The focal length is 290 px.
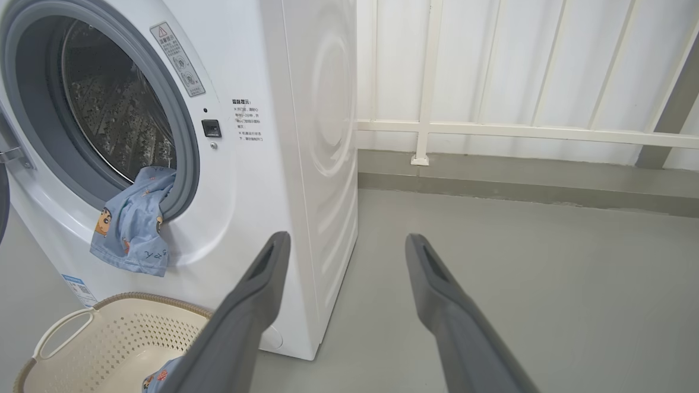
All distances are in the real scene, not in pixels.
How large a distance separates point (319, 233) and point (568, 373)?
19.31 inches

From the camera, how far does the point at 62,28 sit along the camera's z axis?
0.389 m

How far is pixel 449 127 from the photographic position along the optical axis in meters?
1.021

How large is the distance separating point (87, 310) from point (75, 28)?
18.68 inches

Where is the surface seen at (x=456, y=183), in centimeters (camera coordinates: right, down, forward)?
(37.6, -4.4, 102.6)

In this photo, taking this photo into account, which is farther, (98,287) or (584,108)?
(584,108)

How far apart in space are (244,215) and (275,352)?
32.9cm

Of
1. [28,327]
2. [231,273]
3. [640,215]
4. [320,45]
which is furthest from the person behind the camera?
[640,215]

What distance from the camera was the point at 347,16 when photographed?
0.498 metres

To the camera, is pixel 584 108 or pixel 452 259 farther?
pixel 584 108

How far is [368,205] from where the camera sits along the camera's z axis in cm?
100.5

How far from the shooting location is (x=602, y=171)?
1.044m

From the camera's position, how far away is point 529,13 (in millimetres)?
874

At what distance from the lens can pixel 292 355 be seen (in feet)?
1.741

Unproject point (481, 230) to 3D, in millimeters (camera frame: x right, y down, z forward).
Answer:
(386, 100, 861)

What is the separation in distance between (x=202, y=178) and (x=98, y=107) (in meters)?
0.332

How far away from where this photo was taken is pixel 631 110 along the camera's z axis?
942 mm
